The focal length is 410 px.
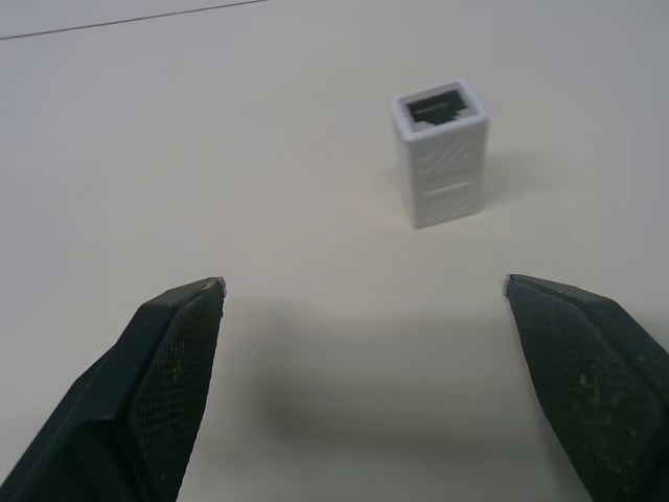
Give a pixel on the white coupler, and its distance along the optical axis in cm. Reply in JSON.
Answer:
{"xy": [439, 153], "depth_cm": 9.5}

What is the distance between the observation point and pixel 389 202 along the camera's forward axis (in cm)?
12.5

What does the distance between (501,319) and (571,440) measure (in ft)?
0.105

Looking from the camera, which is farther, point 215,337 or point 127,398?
point 215,337

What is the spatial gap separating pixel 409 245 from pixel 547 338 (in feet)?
0.148

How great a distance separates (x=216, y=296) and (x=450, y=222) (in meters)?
0.066

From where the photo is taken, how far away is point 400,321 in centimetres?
10.1

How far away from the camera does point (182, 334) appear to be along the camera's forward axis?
73mm

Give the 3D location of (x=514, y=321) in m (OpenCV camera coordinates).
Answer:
(0.043, 0.016, 0.097)

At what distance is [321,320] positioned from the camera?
10.2cm

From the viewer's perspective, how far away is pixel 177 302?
0.245 feet

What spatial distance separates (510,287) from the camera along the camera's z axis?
0.093m

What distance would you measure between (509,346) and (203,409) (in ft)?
0.228

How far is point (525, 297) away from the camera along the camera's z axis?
9.0cm

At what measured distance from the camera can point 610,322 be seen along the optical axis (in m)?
0.066

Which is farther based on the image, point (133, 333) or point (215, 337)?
point (215, 337)

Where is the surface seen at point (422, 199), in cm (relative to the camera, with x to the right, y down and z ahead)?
(2.3, -1.4, 10.7)
